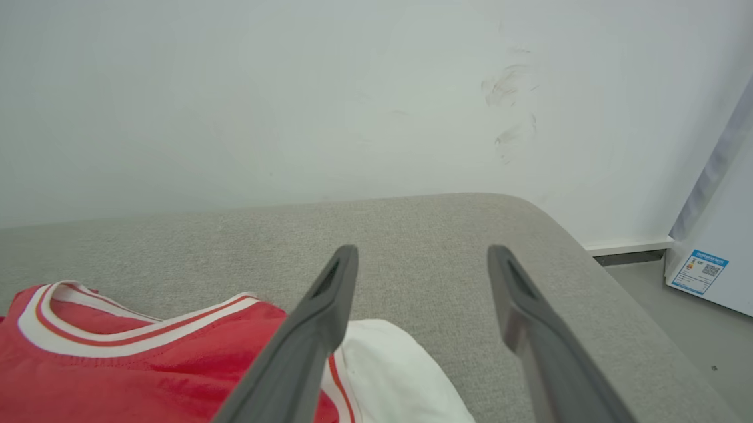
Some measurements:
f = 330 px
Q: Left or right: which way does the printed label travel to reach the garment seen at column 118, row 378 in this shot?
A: left
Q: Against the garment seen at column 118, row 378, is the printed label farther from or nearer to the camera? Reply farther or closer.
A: farther
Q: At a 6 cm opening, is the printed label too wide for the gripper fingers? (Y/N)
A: Y
